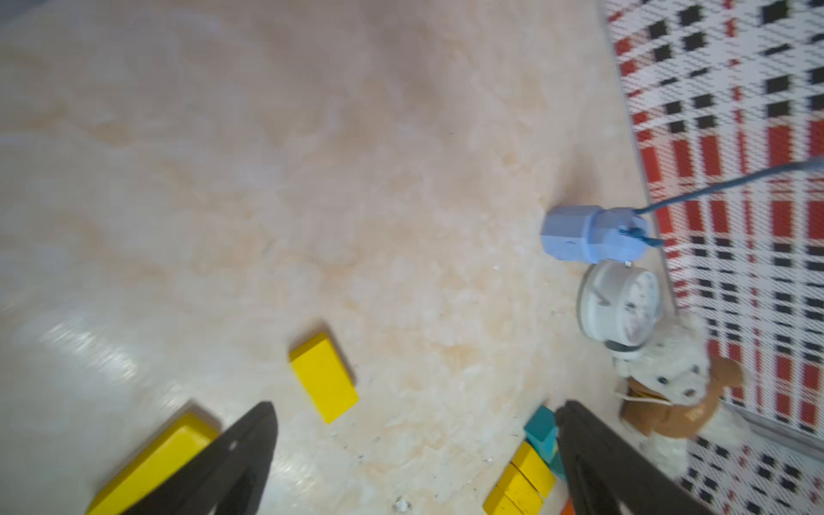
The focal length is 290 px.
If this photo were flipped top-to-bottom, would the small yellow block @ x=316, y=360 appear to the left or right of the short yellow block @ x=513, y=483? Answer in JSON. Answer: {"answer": "left"}
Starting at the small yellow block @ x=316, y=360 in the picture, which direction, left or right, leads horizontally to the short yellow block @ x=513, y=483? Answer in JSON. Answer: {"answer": "right"}
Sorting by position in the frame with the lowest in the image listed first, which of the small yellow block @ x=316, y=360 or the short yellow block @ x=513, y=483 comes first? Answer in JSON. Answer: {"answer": "the short yellow block"}
